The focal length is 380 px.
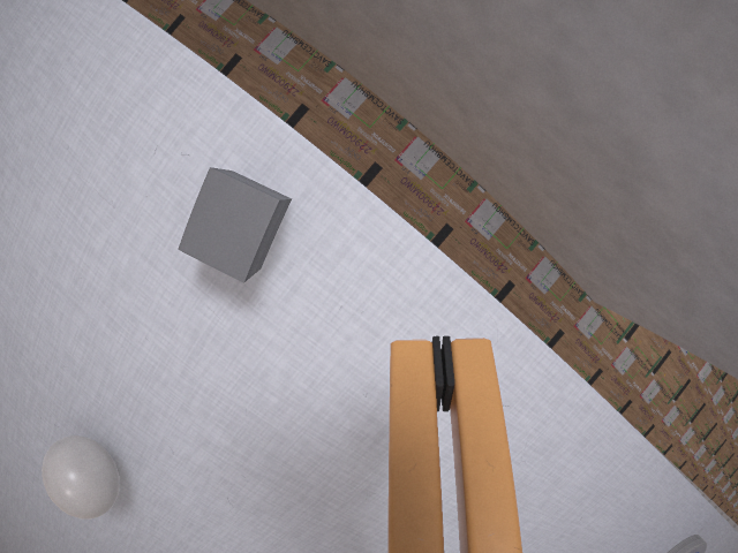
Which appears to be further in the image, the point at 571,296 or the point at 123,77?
the point at 571,296

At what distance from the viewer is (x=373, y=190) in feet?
3.608

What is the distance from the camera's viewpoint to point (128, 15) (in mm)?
149

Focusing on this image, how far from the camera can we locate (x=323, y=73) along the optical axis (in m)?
1.018

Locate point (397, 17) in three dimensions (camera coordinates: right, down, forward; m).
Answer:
(0.037, -0.413, 0.512)

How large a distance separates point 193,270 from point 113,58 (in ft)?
0.427

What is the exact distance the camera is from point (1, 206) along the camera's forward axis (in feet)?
0.550

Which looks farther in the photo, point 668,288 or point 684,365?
point 684,365

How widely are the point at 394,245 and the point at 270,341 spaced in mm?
80

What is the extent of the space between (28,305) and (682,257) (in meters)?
0.758

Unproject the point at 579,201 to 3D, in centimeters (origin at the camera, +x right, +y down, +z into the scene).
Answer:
(38.8, -14.2, 62.5)

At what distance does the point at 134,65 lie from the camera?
15.7 centimetres

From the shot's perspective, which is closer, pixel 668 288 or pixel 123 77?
pixel 123 77

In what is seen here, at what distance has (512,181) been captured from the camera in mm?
840

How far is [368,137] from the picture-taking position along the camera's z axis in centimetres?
106.5

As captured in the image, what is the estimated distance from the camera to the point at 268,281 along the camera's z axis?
0.184 meters

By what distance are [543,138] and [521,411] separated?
481mm
